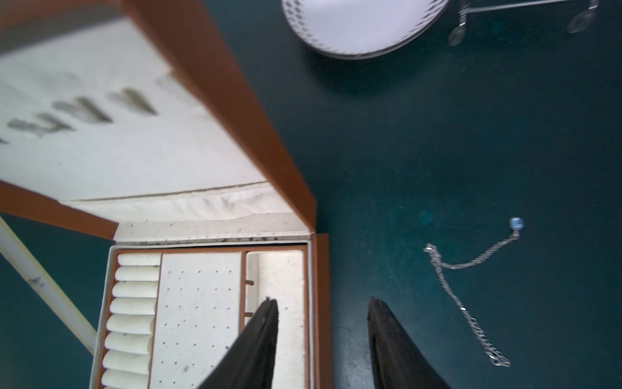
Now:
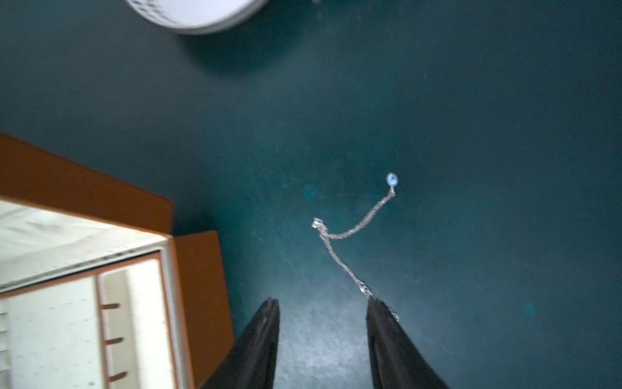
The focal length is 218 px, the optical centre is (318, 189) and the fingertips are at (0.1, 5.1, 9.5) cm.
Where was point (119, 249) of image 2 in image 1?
[266, 234]
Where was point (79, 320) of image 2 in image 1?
[223, 288]
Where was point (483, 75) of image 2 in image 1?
out of view
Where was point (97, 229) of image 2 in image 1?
[251, 213]
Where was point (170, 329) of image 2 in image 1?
[308, 317]
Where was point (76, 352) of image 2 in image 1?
[217, 315]
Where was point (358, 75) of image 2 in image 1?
[487, 117]
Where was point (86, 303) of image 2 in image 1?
[230, 275]
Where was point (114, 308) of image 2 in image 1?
[251, 285]
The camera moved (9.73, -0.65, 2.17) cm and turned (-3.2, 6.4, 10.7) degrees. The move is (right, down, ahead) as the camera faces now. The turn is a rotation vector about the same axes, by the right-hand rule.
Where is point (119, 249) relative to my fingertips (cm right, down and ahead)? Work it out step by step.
Same point in image 1: (266, 234)
Lens distortion: small
Corrected for the turn = (266, 234) rotated by (3.2, -6.4, -10.7) degrees = (249, 234)
Parallax in x = 249 - 119 = 130 px
Pixels from centre = 249 - 318 = -69 px
Depth = (focal length * move right - pixels from centre * move ahead) / parallax = (218 * 9.73 - (-69) * 2.17) / 130 = (2121.14 - (-149.73)) / 130 = 2270.87 / 130 = 17.5 cm
Right of the camera: about -16.0 cm
Down from the camera: about 4.6 cm
Offset = (right, down, depth) - fingertips = (-16.0, 4.6, 17.5) - (0.1, 5.1, 9.5) = (-16.1, -0.5, 8.0) cm
Between the fingers? no
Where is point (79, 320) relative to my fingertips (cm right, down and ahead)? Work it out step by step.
Same point in image 1: (223, 288)
Lens distortion: small
Corrected for the turn = (223, 288) rotated by (3.2, -6.4, -10.7) degrees = (216, 297)
Parallax in x = 216 - 79 = 137 px
Pixels from centre = 216 - 318 = -102 px
Depth = (focal length * move right - pixels from centre * move ahead) / parallax = (218 * 9.73 - (-102) * 2.17) / 137 = (2121.14 - (-221.34)) / 137 = 2342.48 / 137 = 17.1 cm
Right of the camera: about -18.8 cm
Down from the camera: about 9.6 cm
Offset = (right, down, depth) - fingertips = (-18.8, 9.6, 17.1) - (0.1, 5.1, 9.5) = (-18.9, 4.5, 7.6) cm
Between the fingers? no
